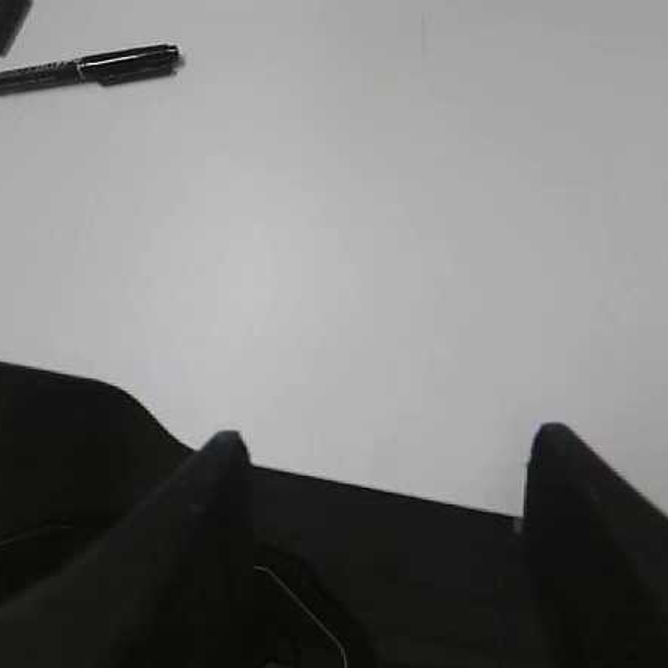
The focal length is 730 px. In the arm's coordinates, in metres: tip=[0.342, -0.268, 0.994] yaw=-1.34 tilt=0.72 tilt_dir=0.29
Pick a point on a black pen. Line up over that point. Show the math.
Black pen: at (125, 66)
Spot straight below the gripper: (409, 528)
Gap right in the image ≈ -0.139 m
Gap up in the image ≈ 0.225 m
Image right, in the arm's axes = (cos(yaw), sin(yaw)) = (cos(-1.34), sin(-1.34)) = (0.229, -0.973)
Image up, in the arm's axes = (-sin(yaw), cos(yaw)) = (0.973, 0.229)
Move = gap right * image right + gap up * image up = -0.139 * (0.229, -0.973) + 0.225 * (0.973, 0.229) = (0.187, 0.187) m
New position = tip + move = (0.342, -0.268) + (0.187, 0.187) = (0.529, -0.081) m
Distance to move = sqrt(0.187^2 + 0.187^2) = 0.264 m
Lined up already (within 0.02 m)? 0.264 >= 0.02, so no
